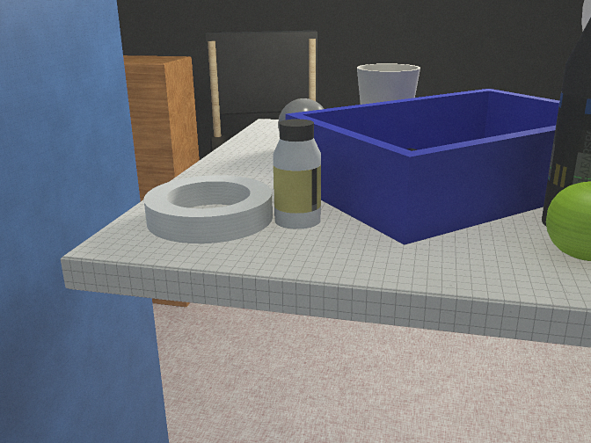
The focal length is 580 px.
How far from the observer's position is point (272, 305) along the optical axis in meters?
0.437

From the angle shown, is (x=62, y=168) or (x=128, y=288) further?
(x=62, y=168)

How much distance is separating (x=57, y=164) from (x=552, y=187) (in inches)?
25.80

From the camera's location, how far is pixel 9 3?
718 mm

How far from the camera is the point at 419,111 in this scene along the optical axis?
688 millimetres

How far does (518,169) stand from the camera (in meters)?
0.522

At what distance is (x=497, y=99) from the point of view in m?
0.727

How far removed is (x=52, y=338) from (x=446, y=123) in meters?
0.630

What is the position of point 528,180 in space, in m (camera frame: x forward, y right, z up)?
(0.534, 0.214, 0.038)

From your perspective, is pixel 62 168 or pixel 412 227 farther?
pixel 62 168

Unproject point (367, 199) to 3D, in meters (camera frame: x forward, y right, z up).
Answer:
(0.514, 0.063, 0.020)

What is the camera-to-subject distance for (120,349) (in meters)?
1.051

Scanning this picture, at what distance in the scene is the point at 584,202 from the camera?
16.63 inches

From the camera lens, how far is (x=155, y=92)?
171.0cm

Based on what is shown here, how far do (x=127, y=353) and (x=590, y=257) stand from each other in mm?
861

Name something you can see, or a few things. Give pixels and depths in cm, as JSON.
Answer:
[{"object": "bottle", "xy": [296, 176], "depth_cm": 49.7}]

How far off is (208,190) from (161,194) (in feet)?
0.177
